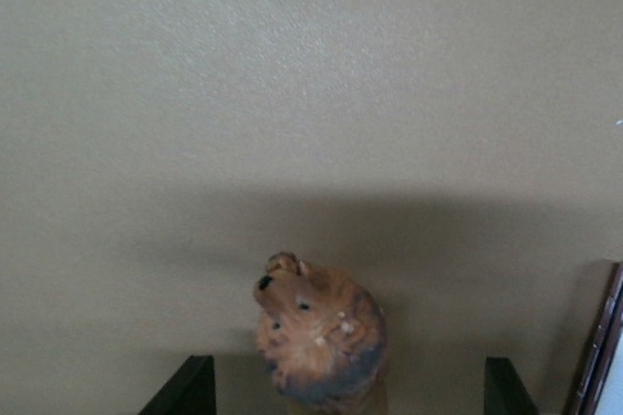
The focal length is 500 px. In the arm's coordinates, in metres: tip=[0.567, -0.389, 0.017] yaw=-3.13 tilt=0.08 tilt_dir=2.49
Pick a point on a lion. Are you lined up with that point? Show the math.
Lion: pixel (325, 346)
Where the gripper would land: (350, 372)
Offset right in the picture ≈ -0.005 m
Offset up in the picture ≈ 0.029 m
Picture right, in the arm's axes = (cos(yaw), sin(yaw)) = (cos(-3.13), sin(-3.13)) = (-1.000, -0.012)
Picture up, in the arm's axes = (-sin(yaw), cos(yaw)) = (0.012, -1.000)
Move = offset right · picture right + offset up · picture up = -0.005 · (-1.000, -0.012) + 0.029 · (0.012, -1.000) = (0.005, -0.029) m
Target = tip + move = (0.567, -0.389) + (0.005, -0.029) = (0.572, -0.418) m
Length of the move = √(0.005² + (-0.029)²) = 0.029 m
Lined up (within 0.02 m)? 0.029 ≥ 0.02, so no
